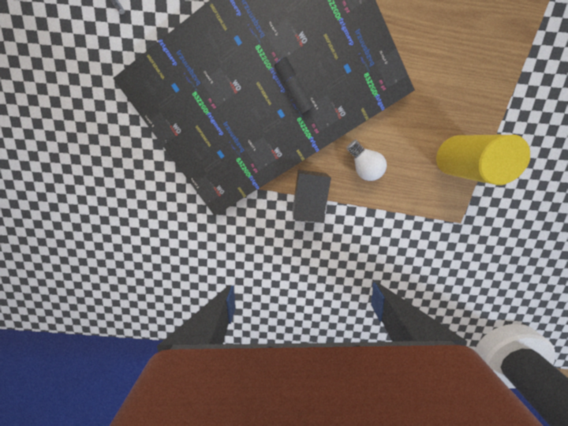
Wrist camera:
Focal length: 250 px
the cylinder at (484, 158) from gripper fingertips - 8 inches
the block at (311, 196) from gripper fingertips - 5 inches
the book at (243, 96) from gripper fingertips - 8 inches
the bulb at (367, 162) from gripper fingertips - 6 inches
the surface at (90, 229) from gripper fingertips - 11 inches
